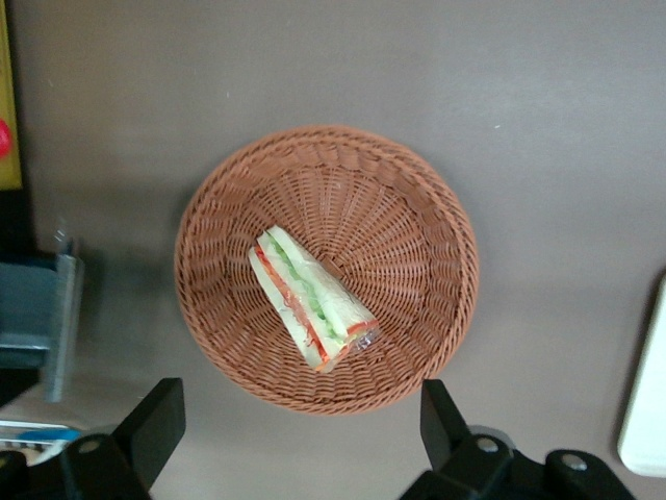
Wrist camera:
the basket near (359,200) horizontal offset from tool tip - right 3.8 cm
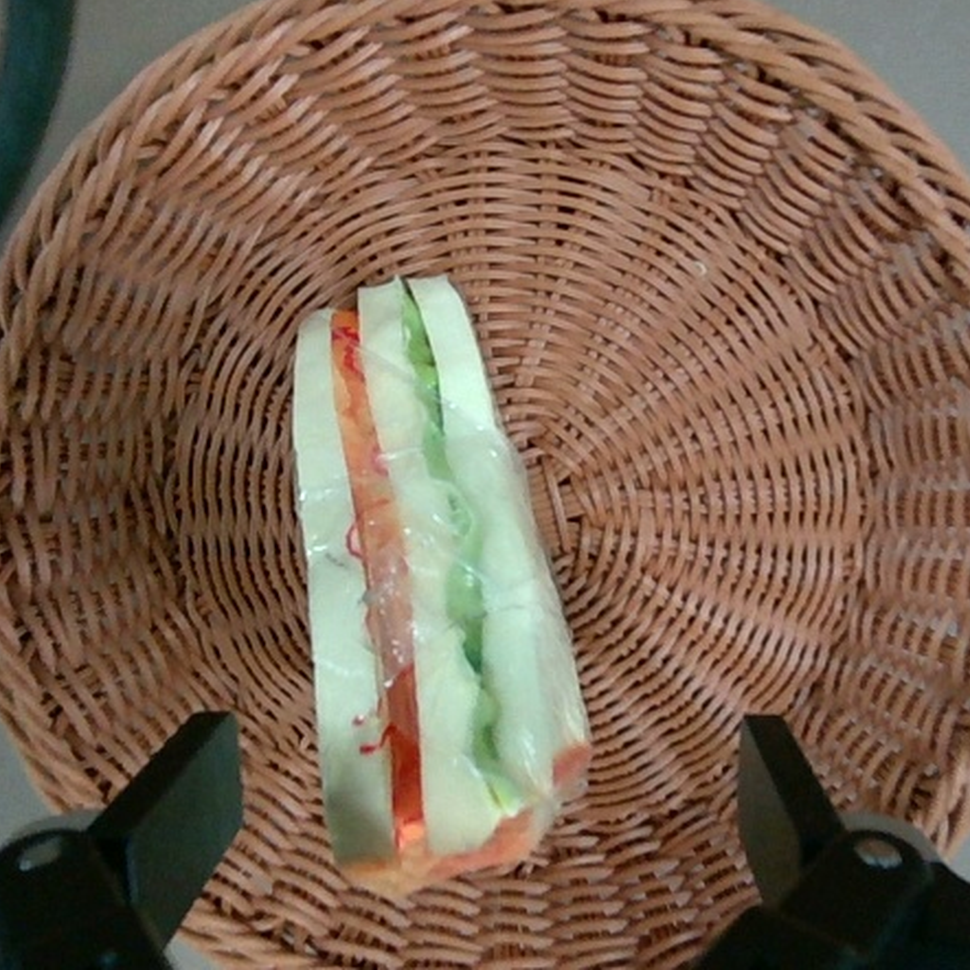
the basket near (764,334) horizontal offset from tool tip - right 7.4 cm
